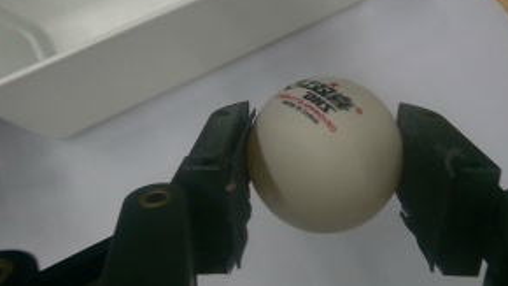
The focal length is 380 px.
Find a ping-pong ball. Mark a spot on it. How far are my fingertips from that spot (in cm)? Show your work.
Where the fingertips would meet: at (315, 136), depth ≈ 11.2 cm
Ping-pong ball: at (324, 135), depth ≈ 8.4 cm
Forward = object depth − fingertip depth = 8.4 − 11.2 = -2.8 cm
Right of the fingertips ≈ 0.0 cm
Down from the fingertips ≈ -0.2 cm
Straight-line distance = √(forward² + right² + down²) = √((-2.8)² + 0.0² + (-0.2)²) = 2.8 cm
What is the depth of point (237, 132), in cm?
9.2
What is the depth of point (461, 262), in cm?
7.7
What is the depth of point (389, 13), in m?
0.31
